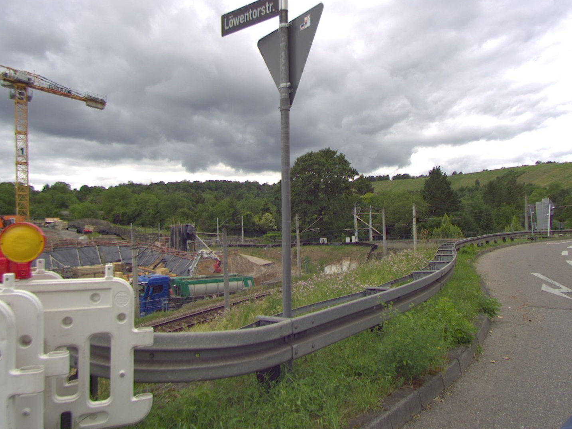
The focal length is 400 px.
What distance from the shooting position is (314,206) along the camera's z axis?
7986cm

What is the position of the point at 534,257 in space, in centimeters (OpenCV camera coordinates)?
(1040, 175, 1705)

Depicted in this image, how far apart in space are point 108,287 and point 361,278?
43041 millimetres

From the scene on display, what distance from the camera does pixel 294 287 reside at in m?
33.8

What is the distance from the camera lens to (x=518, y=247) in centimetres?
2312

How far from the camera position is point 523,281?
33.8 feet

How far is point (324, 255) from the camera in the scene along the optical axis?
63837 mm

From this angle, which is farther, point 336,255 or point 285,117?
point 336,255

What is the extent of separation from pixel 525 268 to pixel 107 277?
53738mm

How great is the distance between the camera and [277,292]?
3250 cm

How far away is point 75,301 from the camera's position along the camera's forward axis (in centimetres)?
3786

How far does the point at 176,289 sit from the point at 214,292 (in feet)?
11.0

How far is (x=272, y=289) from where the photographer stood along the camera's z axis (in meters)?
33.0

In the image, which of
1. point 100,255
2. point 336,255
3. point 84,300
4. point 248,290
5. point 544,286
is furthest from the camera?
point 100,255

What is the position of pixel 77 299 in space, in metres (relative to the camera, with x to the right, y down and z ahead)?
(-20.83, 8.22, 38.67)

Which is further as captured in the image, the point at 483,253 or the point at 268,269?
the point at 268,269

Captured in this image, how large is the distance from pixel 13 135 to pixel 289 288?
58713mm

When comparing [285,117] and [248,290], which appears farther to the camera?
[248,290]

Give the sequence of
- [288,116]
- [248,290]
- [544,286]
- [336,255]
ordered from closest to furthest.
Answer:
[288,116] → [544,286] → [248,290] → [336,255]

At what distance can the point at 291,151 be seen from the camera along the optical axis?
11.2ft

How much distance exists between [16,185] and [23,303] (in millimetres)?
34374

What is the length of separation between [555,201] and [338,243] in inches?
1410

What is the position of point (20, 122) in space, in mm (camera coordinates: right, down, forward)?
(-45170, -15093, 65396)
